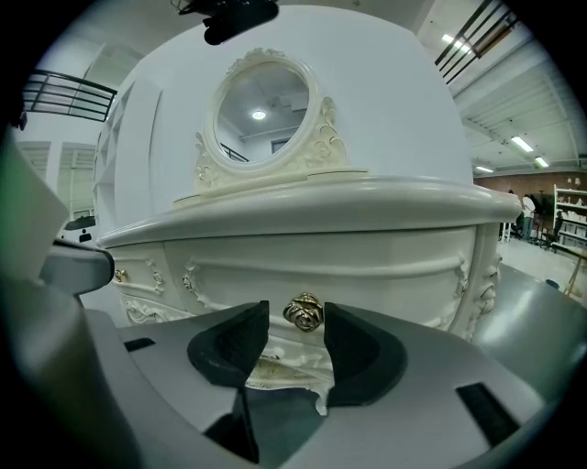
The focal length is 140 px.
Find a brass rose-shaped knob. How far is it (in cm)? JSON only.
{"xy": [304, 311], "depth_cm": 9.4}
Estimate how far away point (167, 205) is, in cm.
59.2
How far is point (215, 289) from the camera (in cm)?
12.7
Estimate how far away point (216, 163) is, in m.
0.49
